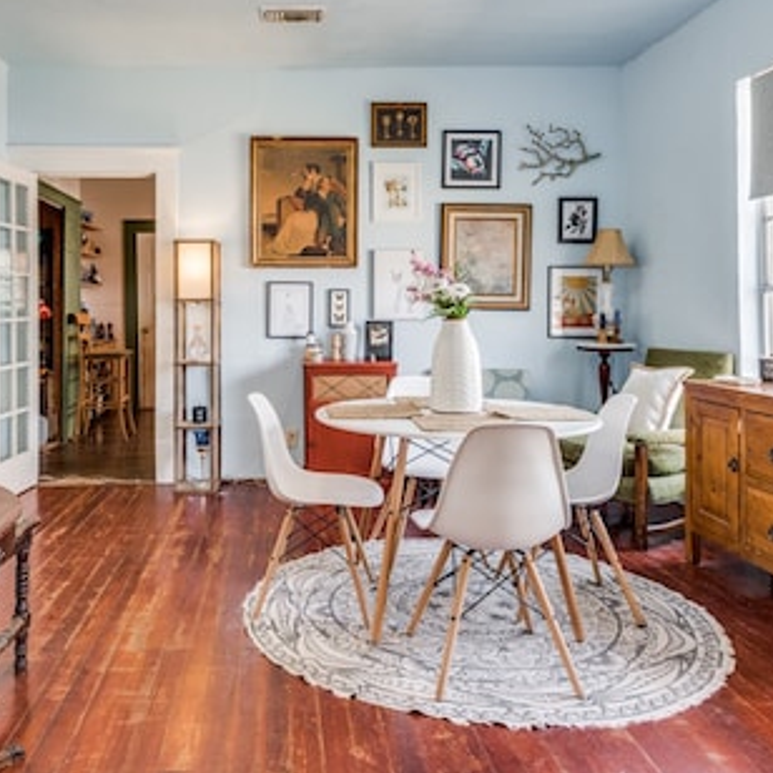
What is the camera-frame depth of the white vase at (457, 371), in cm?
280.9
